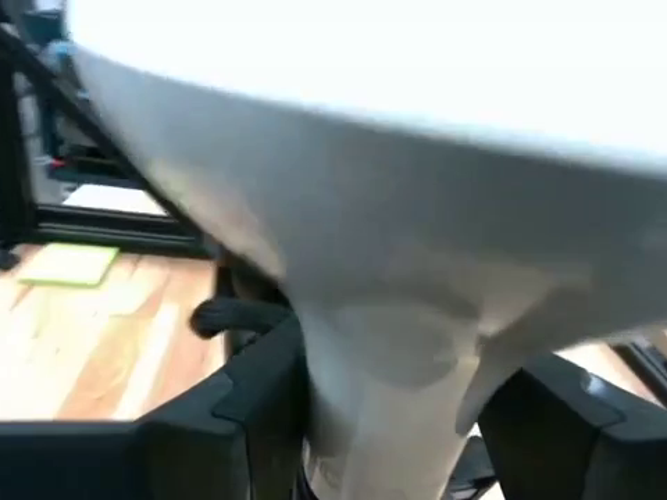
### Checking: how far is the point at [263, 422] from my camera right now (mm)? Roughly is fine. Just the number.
63

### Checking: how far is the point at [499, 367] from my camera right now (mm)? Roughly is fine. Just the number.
67

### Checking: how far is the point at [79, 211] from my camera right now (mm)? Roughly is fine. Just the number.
567

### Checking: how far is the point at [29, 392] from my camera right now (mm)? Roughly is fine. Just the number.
361

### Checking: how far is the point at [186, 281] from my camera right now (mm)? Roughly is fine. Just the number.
515

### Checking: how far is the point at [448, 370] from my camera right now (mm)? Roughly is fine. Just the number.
67

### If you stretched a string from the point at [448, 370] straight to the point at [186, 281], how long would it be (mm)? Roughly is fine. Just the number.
484

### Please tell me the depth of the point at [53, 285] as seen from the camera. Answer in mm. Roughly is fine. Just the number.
474

